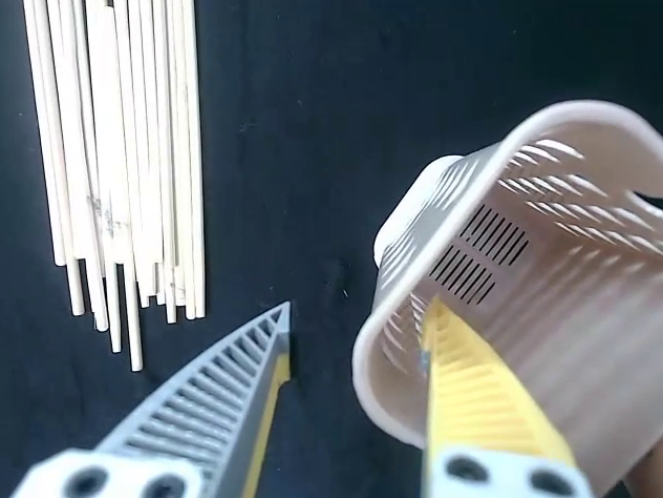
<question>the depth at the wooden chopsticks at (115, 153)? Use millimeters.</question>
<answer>Approx. 247 mm</answer>
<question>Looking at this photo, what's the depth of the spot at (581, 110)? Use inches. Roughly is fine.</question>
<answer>Approx. 4 in</answer>
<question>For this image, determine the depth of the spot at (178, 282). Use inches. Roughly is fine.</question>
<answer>Approx. 10 in</answer>
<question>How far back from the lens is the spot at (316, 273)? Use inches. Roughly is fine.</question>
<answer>Approx. 10 in</answer>
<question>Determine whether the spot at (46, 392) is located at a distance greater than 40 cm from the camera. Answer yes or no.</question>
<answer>No</answer>
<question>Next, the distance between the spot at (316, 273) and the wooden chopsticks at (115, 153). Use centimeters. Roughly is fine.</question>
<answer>Approx. 12 cm</answer>
